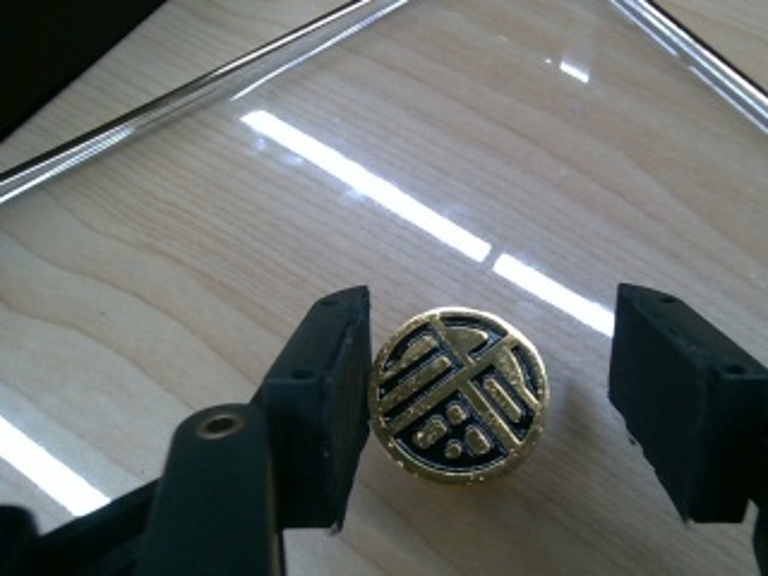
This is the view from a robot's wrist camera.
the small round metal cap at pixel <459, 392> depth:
8.7 centimeters.
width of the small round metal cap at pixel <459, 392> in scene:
2.8 centimeters.
